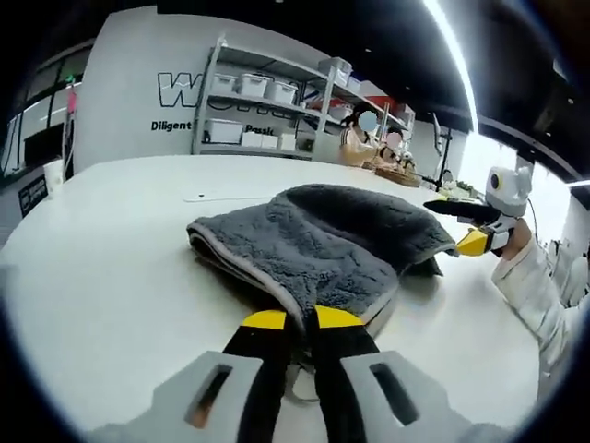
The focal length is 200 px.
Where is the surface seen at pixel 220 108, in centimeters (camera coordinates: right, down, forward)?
(-100.3, -145.9, 206.3)

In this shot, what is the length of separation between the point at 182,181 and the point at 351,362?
46.5 centimetres

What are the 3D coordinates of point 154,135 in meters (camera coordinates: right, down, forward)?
(-1.739, -1.044, 1.701)

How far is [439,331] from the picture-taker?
127 mm

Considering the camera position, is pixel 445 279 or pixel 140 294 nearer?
pixel 140 294

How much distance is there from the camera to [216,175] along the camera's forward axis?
1.567ft

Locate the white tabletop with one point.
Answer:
(111, 258)

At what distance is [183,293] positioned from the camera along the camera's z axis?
131 millimetres

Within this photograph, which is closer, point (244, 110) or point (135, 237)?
point (135, 237)

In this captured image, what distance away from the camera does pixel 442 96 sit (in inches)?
111.28

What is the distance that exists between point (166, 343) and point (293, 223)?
148 millimetres

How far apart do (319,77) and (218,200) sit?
2.66 meters

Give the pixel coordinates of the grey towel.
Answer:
[323, 240]

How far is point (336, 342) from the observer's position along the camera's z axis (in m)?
0.07

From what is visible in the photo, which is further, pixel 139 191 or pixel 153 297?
pixel 139 191

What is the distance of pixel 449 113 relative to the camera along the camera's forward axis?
3.42 m

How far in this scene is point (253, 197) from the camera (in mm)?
364

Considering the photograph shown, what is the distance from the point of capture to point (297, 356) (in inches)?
4.02

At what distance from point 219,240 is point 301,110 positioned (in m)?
2.38
